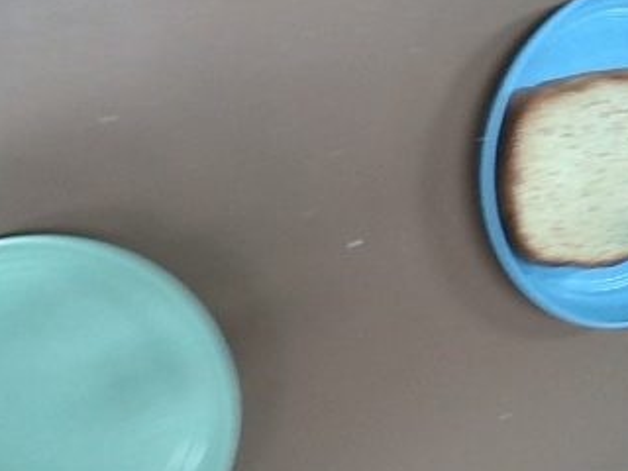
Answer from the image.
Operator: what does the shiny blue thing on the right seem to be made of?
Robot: glazed ceramic or hard plastic
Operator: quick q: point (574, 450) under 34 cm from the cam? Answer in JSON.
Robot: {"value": false}
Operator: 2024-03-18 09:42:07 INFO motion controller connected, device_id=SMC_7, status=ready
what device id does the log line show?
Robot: the device id is SMC_7.
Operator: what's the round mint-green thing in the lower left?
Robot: it looks like an empty plate.
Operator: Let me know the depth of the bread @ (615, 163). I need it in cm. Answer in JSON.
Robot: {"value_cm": 45.6}
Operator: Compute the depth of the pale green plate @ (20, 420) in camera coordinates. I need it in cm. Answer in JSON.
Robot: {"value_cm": 37.7}
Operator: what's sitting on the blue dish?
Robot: a slice of bread is on the blue dish.
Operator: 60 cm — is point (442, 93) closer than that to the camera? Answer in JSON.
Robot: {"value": true}
